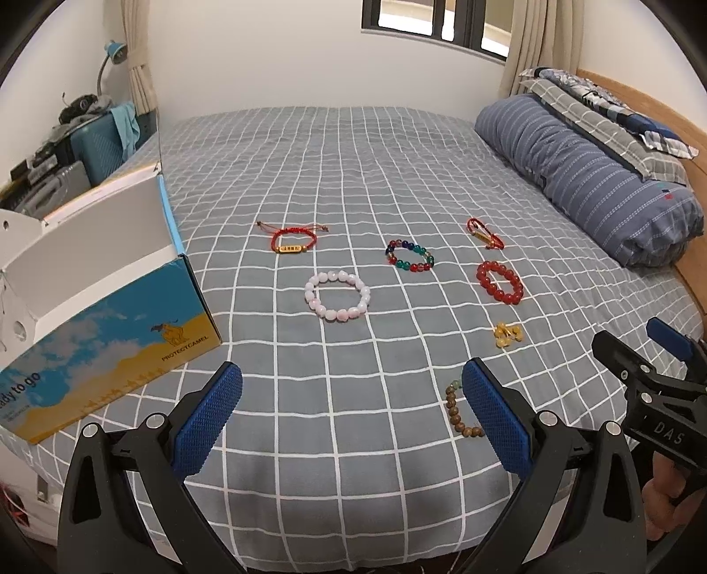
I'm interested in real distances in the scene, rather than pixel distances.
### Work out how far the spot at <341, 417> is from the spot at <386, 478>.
~6.4 cm.

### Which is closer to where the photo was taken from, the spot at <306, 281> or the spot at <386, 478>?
The spot at <386, 478>.

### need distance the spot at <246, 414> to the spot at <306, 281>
~16.8 cm.

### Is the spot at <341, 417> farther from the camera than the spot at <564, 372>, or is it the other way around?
The spot at <564, 372>.

